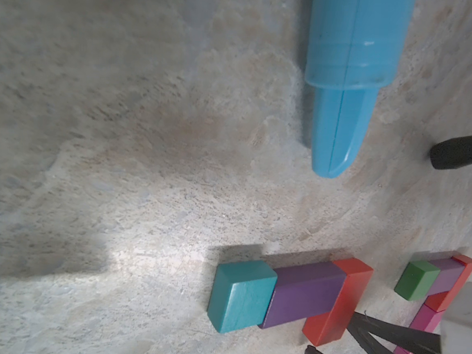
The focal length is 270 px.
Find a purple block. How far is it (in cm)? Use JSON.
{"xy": [308, 286], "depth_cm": 15.7}
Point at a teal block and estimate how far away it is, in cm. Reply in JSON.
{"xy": [245, 281], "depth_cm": 13.2}
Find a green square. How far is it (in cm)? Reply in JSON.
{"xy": [420, 274], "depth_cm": 23.7}
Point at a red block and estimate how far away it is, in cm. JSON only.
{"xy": [324, 327], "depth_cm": 19.1}
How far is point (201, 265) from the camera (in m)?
0.133
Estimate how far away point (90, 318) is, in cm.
11.7
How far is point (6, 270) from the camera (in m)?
0.093
